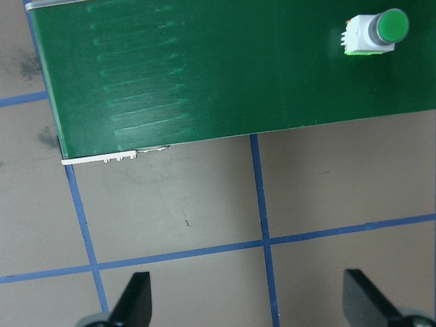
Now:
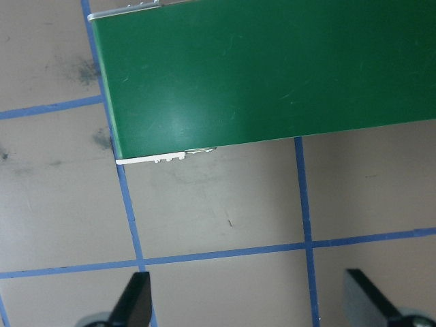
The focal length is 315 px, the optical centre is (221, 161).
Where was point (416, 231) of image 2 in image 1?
[368, 224]
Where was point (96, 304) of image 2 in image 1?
[47, 314]
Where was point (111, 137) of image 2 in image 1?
[58, 136]
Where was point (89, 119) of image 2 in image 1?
[33, 117]
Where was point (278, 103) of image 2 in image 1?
[231, 100]
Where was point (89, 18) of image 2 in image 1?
[27, 8]
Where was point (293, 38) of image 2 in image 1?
[244, 34]
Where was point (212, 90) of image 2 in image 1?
[163, 86]
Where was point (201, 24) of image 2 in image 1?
[149, 16]
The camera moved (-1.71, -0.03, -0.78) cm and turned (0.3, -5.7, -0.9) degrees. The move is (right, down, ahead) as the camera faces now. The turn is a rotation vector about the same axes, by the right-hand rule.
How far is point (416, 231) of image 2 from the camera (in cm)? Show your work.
Same point in image 1: (368, 224)
Lens distortion: small
Without the rotation = (368, 224) rotated by (-0.3, 5.7, 0.9) degrees = (407, 232)
Disparity in x = 407 − 416 = -9 px, too small to triangulate
Estimated depth ≈ 41.7 cm
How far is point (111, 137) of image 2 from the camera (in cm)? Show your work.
Same point in image 1: (58, 136)
Lens distortion: small
Without the rotation = (58, 136) rotated by (-0.3, 5.7, 0.9) degrees = (96, 137)
Disparity in x = 96 − 111 = -15 px
Pixels from centre = 96 − 221 = -125 px
Depth = (focal length × move right − pixels from centre × move ahead) / disparity = (315 × (-1.71) − (-125) × (-0.78)) / (-15) = (-538.65 − 97.5) / (-15) = -636.15 / (-15) = 42.4 cm
